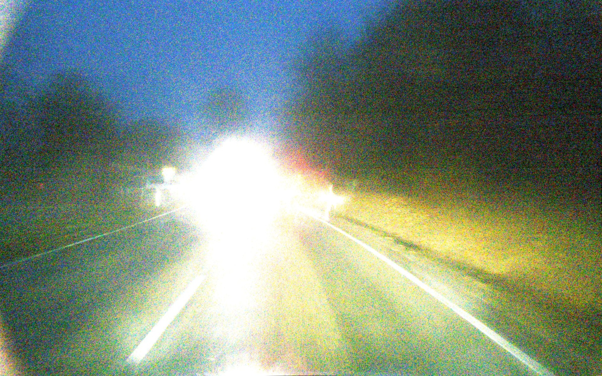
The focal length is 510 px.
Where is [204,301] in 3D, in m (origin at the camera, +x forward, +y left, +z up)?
(6.84, 1.38, -1.50)

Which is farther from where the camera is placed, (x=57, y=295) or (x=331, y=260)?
(x=331, y=260)

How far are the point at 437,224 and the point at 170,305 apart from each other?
32.2ft

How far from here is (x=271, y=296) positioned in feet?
23.3

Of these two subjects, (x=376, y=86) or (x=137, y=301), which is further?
(x=376, y=86)

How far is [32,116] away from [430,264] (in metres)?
30.9

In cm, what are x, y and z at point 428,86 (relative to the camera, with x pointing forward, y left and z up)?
(2346, -567, 436)

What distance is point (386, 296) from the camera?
23.3 ft

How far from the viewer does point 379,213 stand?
20.8 metres

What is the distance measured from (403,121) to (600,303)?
23.0 m

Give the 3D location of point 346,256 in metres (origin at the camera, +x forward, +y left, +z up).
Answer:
(10.93, -0.88, -1.48)

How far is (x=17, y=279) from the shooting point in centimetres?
787

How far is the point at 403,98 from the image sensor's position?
25650 mm

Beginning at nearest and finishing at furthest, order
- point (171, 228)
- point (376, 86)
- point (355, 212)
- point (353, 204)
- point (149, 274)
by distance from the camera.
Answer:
point (149, 274) < point (171, 228) < point (355, 212) < point (353, 204) < point (376, 86)

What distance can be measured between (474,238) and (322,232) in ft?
20.0

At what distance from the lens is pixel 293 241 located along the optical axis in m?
13.6

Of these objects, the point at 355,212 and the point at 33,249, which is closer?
the point at 33,249

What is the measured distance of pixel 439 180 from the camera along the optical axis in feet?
69.0

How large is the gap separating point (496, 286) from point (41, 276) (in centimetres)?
699

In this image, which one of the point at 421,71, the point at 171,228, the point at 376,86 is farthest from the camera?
the point at 376,86

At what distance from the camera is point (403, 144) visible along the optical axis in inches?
1151

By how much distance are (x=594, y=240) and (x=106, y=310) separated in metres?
7.15

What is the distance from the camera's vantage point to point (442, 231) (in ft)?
44.1
